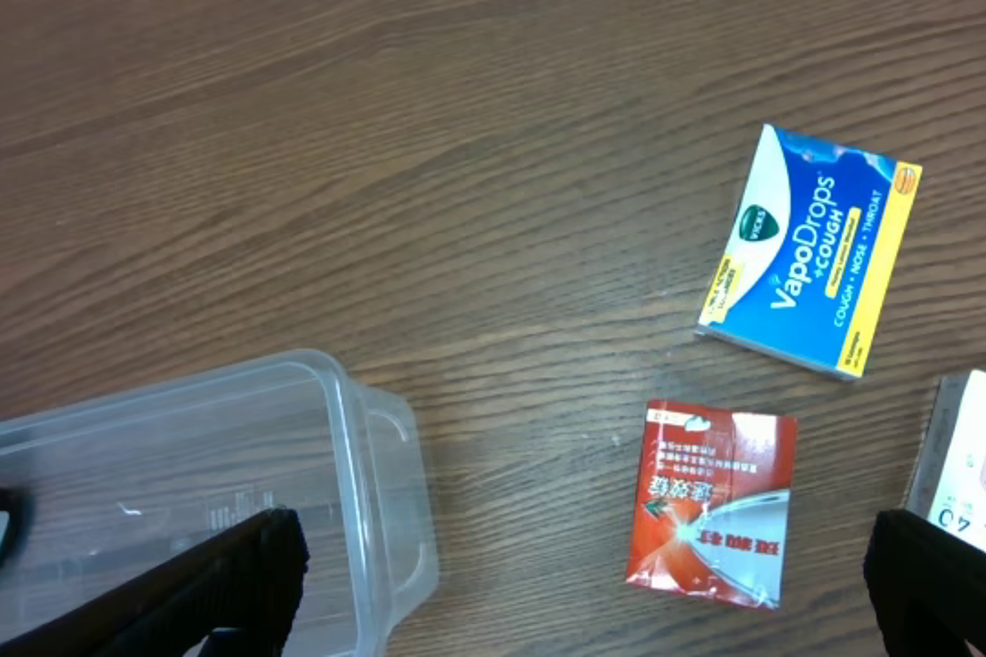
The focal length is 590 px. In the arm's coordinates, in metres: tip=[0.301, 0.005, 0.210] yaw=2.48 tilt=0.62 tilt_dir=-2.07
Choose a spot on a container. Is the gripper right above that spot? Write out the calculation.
Container: pixel (154, 464)
Going straight down, the gripper lands at: (627, 469)
Gap right in the image ≈ -0.280 m
Gap up in the image ≈ -0.004 m
Image right, in the arm's axes = (cos(yaw), sin(yaw)) = (cos(2.48), sin(2.48)) = (-0.789, 0.614)
Image up, in the arm's axes = (-sin(yaw), cos(yaw)) = (-0.614, -0.789)
Move = gap right × image right + gap up × image up = -0.280 × (-0.789, 0.614) + (-0.004) × (-0.614, -0.789) = (0.223, -0.169) m
Target = tip + move = (0.301, 0.005) + (0.223, -0.169) = (0.524, -0.164) m
Distance to move = √(0.223² + (-0.169)²) = 0.280 m
Lined up (within 0.02 m)? 0.280 ≥ 0.02, so no
